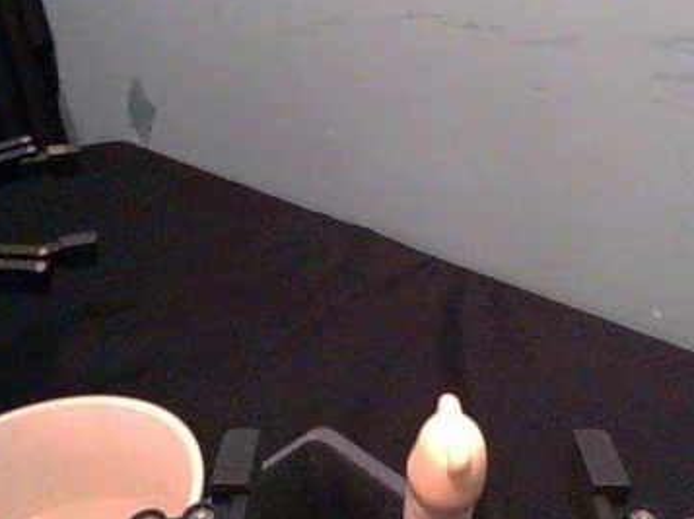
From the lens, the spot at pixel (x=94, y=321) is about 0.551 m away.
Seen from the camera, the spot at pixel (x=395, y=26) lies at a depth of 0.521 m.
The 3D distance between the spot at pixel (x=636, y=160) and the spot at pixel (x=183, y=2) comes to 0.463 m.
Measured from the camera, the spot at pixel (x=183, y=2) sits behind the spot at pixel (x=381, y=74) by 0.157 m.
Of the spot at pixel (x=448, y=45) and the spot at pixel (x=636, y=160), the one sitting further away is the spot at pixel (x=448, y=45).
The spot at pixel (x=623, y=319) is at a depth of 0.477 m.
